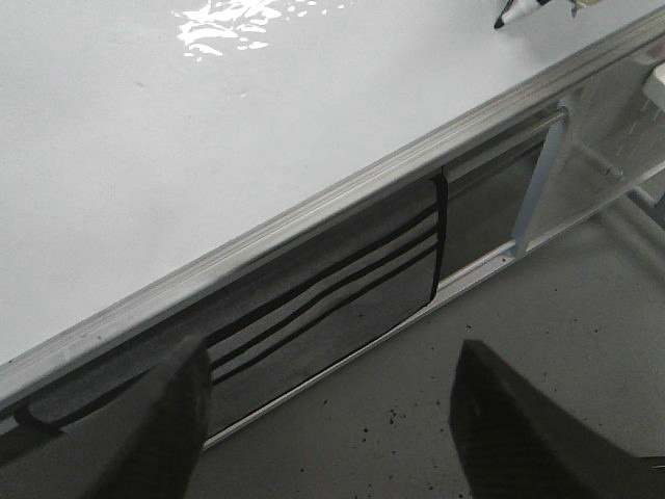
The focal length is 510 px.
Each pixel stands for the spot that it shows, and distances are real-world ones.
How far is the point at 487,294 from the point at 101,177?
1.01m

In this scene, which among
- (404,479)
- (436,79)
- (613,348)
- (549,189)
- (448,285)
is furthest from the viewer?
(613,348)

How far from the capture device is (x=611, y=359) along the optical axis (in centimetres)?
105.1

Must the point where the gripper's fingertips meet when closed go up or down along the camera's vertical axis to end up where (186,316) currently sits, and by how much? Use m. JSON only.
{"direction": "down", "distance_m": 0.035}

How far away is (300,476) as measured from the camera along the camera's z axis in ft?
3.31

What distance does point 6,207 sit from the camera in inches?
10.61

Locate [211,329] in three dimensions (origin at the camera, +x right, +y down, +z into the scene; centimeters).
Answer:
(-10.1, 8.4, 42.8)

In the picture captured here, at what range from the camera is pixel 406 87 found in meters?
0.32

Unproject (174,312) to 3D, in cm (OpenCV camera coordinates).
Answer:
(-10.3, 5.4, 33.2)

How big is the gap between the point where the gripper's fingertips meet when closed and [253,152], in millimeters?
208

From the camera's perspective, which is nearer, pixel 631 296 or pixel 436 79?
pixel 436 79

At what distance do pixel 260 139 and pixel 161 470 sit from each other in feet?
0.78

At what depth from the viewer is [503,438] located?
88mm

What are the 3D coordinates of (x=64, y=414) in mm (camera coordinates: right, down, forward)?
(-218, 150, 420)

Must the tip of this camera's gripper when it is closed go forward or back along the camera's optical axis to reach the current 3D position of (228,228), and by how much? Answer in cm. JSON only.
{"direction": "forward", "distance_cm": 19.6}

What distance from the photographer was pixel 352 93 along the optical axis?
312mm

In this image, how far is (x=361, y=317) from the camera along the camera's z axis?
58.4cm

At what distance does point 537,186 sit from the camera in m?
0.59

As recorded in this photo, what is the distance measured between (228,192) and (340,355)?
1.332 feet

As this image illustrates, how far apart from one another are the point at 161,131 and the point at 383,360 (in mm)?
911

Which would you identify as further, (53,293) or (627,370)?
(627,370)

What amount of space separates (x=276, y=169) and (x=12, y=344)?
0.18m

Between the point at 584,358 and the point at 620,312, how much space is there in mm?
135

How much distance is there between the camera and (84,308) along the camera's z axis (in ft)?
0.98

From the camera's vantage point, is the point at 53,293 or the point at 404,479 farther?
the point at 404,479

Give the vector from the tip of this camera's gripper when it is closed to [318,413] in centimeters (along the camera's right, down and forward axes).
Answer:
(-3.0, 34.9, 94.8)

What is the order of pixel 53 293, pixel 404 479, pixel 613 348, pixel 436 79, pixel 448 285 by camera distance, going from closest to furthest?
pixel 53 293 → pixel 436 79 → pixel 448 285 → pixel 404 479 → pixel 613 348
